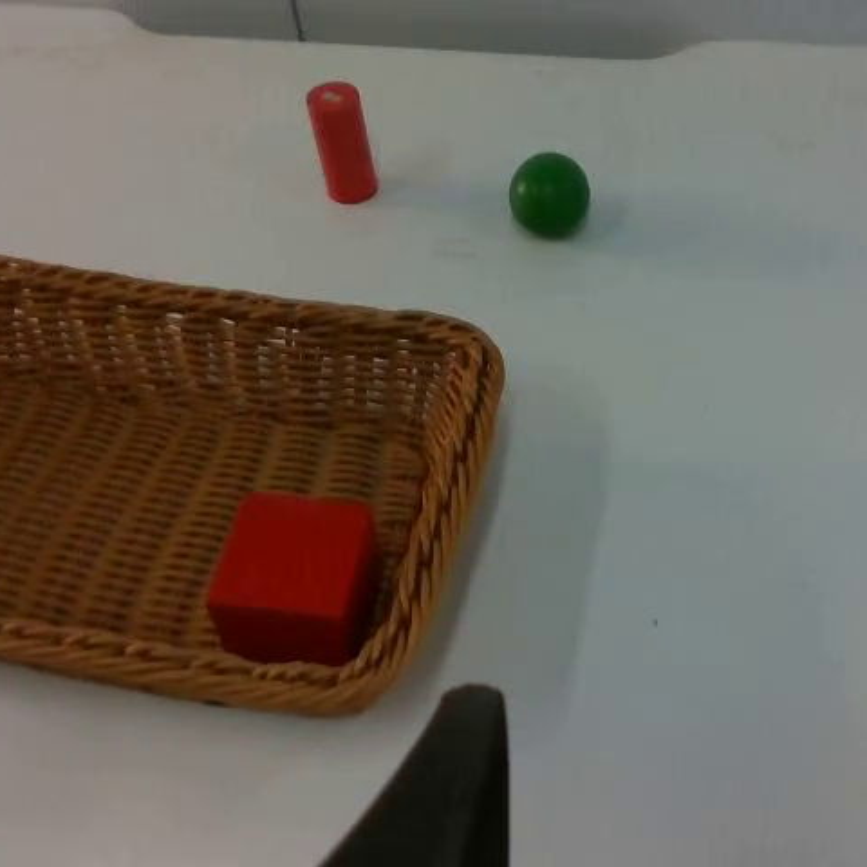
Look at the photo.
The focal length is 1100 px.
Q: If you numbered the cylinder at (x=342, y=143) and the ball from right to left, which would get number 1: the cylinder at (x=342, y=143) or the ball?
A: The ball
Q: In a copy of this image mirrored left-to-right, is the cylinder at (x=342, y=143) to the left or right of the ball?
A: Right
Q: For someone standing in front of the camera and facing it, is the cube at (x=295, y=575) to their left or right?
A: Right
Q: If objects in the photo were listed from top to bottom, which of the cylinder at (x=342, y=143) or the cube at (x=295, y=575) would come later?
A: The cube
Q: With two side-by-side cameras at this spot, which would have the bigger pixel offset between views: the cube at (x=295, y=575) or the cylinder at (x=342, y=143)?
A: The cube
